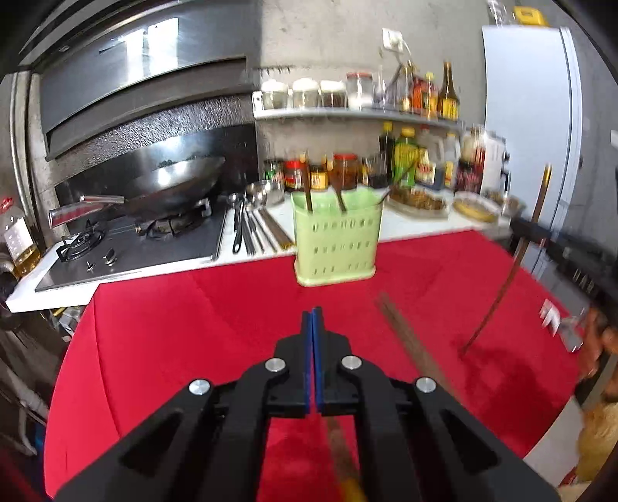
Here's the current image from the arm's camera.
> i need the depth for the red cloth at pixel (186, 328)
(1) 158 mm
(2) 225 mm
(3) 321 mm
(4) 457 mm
3
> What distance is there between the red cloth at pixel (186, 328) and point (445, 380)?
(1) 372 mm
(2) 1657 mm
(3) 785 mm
1
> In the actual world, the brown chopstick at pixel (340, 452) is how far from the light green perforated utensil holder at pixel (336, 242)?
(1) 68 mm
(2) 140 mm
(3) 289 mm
3
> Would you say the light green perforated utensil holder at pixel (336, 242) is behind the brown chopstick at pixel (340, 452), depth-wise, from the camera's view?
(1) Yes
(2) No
1
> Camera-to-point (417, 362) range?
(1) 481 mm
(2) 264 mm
2
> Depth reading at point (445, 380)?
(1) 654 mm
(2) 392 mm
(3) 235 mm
3
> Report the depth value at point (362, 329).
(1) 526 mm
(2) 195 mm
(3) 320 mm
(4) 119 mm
3
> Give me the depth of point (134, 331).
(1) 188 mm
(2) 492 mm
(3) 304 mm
3
